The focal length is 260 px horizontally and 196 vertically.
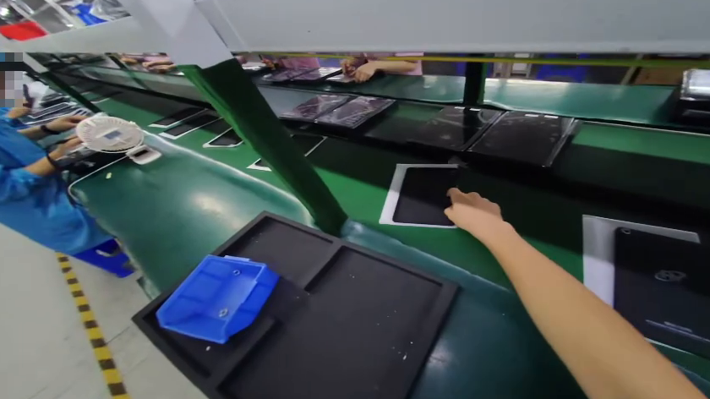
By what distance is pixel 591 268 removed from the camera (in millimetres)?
375

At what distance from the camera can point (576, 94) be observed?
5.765 feet

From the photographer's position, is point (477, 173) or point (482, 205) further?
point (477, 173)

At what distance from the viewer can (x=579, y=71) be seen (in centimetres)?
166.1

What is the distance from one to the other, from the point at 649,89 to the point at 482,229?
2.359m

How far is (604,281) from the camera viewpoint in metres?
0.360

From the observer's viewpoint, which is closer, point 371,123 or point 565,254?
point 565,254

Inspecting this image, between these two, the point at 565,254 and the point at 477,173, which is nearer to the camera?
the point at 565,254

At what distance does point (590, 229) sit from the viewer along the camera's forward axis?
0.415m

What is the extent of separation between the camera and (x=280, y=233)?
561 millimetres

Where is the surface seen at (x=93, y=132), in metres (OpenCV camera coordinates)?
(-0.841, -0.294, 0.956)

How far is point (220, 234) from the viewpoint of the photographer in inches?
24.56

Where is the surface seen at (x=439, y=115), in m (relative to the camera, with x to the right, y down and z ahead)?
(0.254, -0.336, 0.747)

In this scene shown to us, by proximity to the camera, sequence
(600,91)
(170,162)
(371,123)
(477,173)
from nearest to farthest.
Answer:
(477,173) < (371,123) < (170,162) < (600,91)

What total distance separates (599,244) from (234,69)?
0.604 m

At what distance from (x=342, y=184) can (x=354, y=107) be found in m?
0.468

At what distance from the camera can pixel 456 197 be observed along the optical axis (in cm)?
45.6

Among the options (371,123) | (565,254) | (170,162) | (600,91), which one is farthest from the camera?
(600,91)

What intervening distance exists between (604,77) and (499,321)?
2.430 metres

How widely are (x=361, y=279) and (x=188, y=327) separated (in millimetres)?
268

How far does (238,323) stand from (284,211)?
275 mm

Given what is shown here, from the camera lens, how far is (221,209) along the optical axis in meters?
0.693

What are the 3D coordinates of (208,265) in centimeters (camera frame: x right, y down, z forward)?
(-24.5, 14.7, 50.1)
